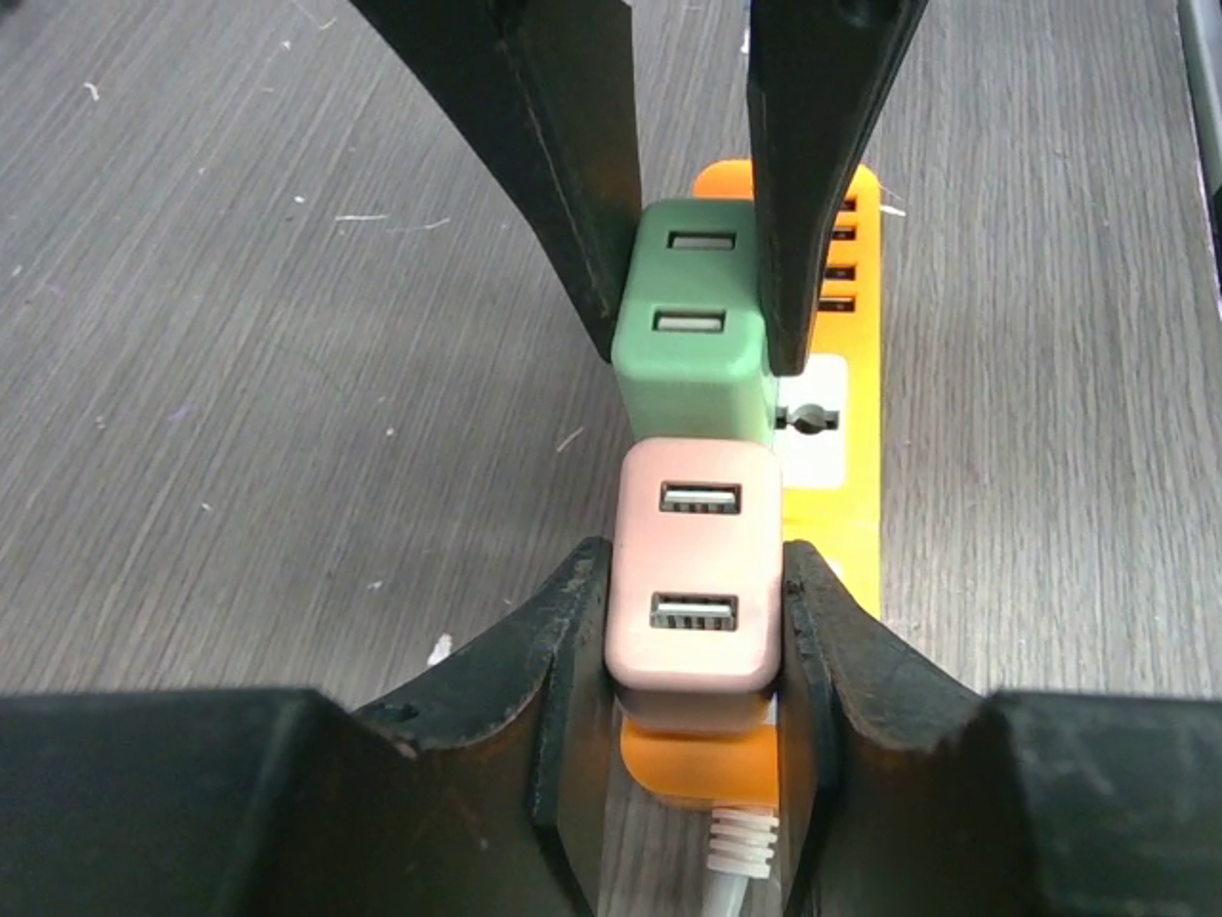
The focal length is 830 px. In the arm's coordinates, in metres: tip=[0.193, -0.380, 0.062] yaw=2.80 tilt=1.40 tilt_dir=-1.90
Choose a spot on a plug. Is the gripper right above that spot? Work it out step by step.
Plug: pixel (695, 577)
Where the gripper would land: (690, 562)
Offset right in the picture ≈ 0.004 m
Offset up in the picture ≈ -0.014 m
Picture right, in the arm's axes = (cos(yaw), sin(yaw)) = (cos(2.80), sin(2.80)) = (-0.942, 0.335)
Picture up, in the arm's axes = (-sin(yaw), cos(yaw)) = (-0.335, -0.942)
Move = offset right × picture right + offset up × picture up = 0.004 × (-0.942, 0.335) + (-0.014) × (-0.335, -0.942) = (0.001, 0.015) m
Target = tip + move = (0.193, -0.380) + (0.001, 0.015) = (0.194, -0.365) m
Distance to move = √(0.001² + 0.015²) = 0.015 m
Lined up (within 0.02 m)? 0.015 < 0.02, so yes
